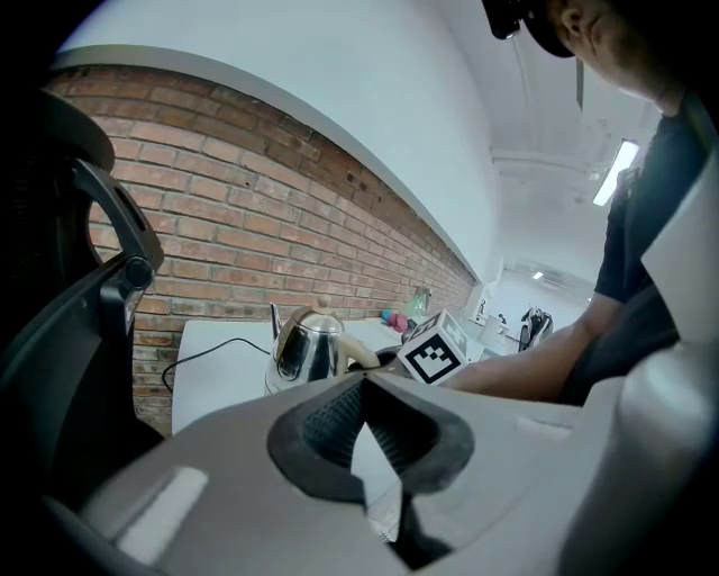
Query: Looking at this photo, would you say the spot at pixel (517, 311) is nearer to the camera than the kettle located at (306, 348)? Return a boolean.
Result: false
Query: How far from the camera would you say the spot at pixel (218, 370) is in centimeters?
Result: about 28.9 cm
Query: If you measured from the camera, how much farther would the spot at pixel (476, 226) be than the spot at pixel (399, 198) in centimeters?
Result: about 71.4 cm
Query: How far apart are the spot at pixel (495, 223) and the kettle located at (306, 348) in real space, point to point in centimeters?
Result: about 334.3 cm
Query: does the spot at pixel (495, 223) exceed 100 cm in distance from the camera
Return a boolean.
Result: true
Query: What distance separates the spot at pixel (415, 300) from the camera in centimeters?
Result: about 104.6 cm
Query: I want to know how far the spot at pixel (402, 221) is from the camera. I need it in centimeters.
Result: about 93.0 cm
